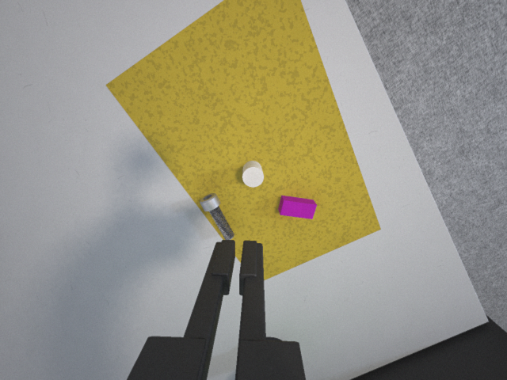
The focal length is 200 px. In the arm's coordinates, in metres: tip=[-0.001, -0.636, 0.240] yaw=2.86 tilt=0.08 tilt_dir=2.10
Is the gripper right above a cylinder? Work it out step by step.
Cylinder: pixel (253, 173)
Where the gripper would land: (242, 173)
Error right in the image ≈ 0.014 m
Error up in the image ≈ 0.010 m
Image right, in the arm's axes = (cos(yaw), sin(yaw)) = (cos(2.86), sin(2.86)) = (-0.961, 0.278)
Image up, in the arm's axes = (-sin(yaw), cos(yaw)) = (-0.278, -0.961)
Move = error right · image right + error up · image up = 0.014 · (-0.961, 0.278) + 0.010 · (-0.278, -0.961) = (-0.016, -0.006) m
Target = tip + move = (-0.001, -0.636) + (-0.016, -0.006) = (-0.017, -0.642) m
Length of the move = √((-0.016)² + (-0.006)²) = 0.017 m
Lined up (within 0.02 m)? 0.017 < 0.02, so yes
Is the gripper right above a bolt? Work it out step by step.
Bolt: pixel (217, 214)
Where the gripper would land: (242, 173)
Error right in the image ≈ -0.034 m
Error up in the image ≈ -0.054 m
Image right, in the arm's axes = (cos(yaw), sin(yaw)) = (cos(2.86), sin(2.86)) = (-0.961, 0.278)
Image up, in the arm's axes = (-sin(yaw), cos(yaw)) = (-0.278, -0.961)
Move = error right · image right + error up · image up = -0.034 · (-0.961, 0.278) + (-0.054) · (-0.278, -0.961) = (0.048, 0.042) m
Target = tip + move = (-0.001, -0.636) + (0.048, 0.042) = (0.047, -0.594) m
Length of the move = √(0.048² + 0.042²) = 0.064 m
Lined up (within 0.02 m)? 0.064 ≥ 0.02, so no
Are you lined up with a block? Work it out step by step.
Block: pixel (297, 207)
Where the gripper would land: (242, 173)
Error right in the image ≈ 0.077 m
Error up in the image ≈ -0.041 m
Image right, in the arm's axes = (cos(yaw), sin(yaw)) = (cos(2.86), sin(2.86)) = (-0.961, 0.278)
Image up, in the arm's axes = (-sin(yaw), cos(yaw)) = (-0.278, -0.961)
Move = error right · image right + error up · image up = 0.077 · (-0.961, 0.278) + (-0.041) · (-0.278, -0.961) = (-0.063, 0.061) m
Target = tip + move = (-0.001, -0.636) + (-0.063, 0.061) = (-0.064, -0.575) m
Length of the move = √((-0.063)² + 0.061²) = 0.088 m
Lined up (within 0.02 m)? 0.088 ≥ 0.02, so no
